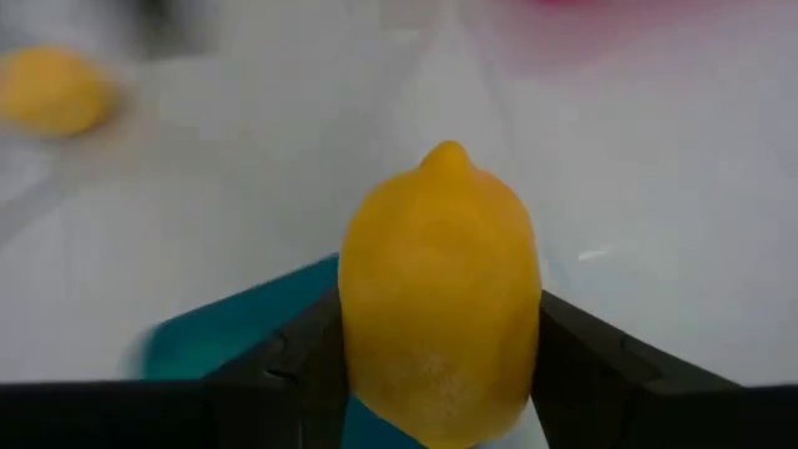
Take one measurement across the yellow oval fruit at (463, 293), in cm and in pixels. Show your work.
Physical span ≈ 4.2 cm
Edge pixels: (342, 307), (539, 286)
Span in the image = √((539 - 342)² + (307 - 286)²) = 198 px
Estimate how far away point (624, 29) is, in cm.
23.1
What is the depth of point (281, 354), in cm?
6.4
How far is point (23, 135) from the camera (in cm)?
29.0
